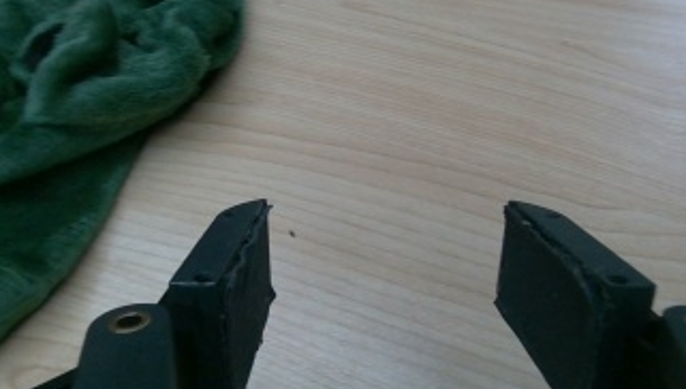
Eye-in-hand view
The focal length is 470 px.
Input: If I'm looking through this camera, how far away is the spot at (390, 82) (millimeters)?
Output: Approx. 216 mm.
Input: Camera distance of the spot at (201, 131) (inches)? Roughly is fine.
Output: Approx. 8 in.
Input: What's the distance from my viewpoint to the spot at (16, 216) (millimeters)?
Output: Approx. 161 mm.
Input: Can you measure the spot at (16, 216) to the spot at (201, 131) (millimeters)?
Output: Approx. 76 mm.
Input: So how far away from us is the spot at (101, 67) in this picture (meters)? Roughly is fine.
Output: Approx. 0.18 m.
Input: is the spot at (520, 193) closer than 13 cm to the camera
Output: No.
